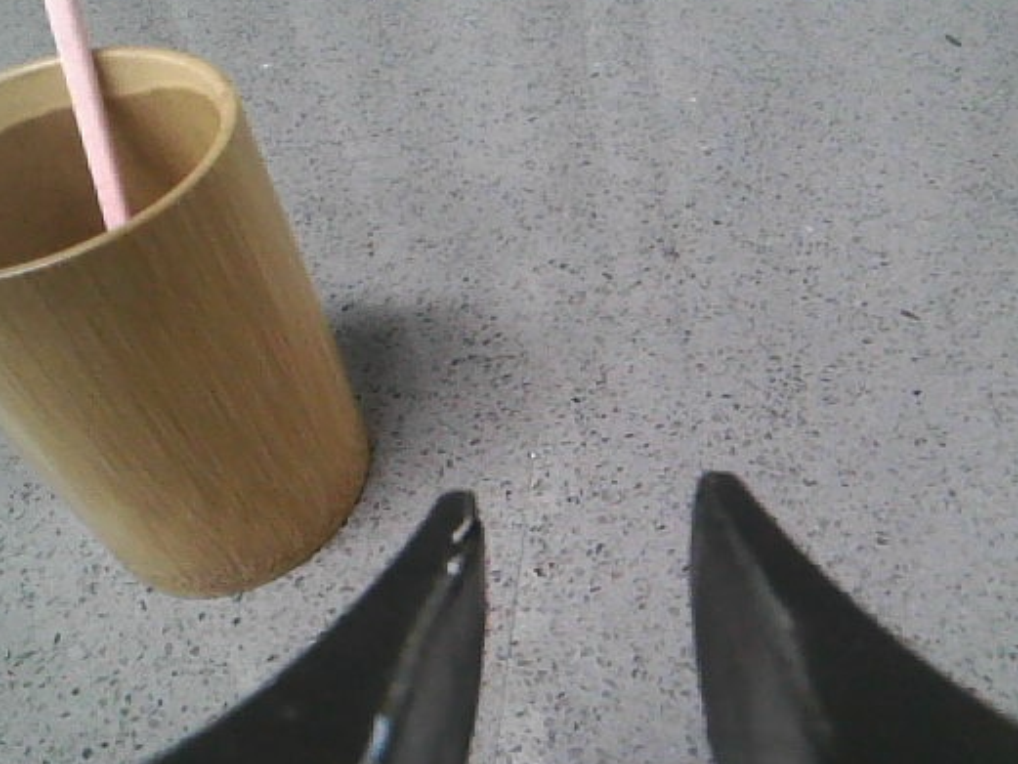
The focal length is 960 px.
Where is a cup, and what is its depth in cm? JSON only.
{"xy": [153, 358], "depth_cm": 20.5}
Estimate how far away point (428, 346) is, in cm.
33.3
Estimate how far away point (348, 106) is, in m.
0.44
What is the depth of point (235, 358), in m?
0.22
